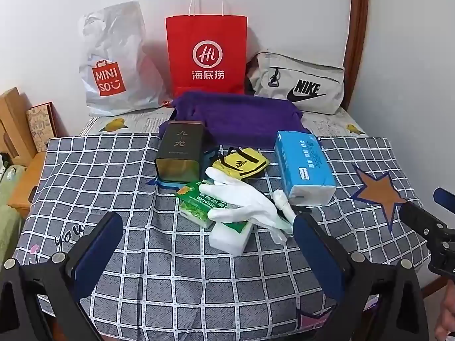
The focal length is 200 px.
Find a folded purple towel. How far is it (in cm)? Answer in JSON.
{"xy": [238, 119], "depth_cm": 54.7}
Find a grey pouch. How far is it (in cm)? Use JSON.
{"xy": [302, 84], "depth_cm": 56.1}
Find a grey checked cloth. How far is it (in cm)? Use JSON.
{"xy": [112, 163], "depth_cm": 41.2}
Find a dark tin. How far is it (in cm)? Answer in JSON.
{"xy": [179, 154], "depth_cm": 34.9}
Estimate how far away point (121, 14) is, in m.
0.375
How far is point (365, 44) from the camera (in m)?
0.551
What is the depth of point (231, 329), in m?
0.187
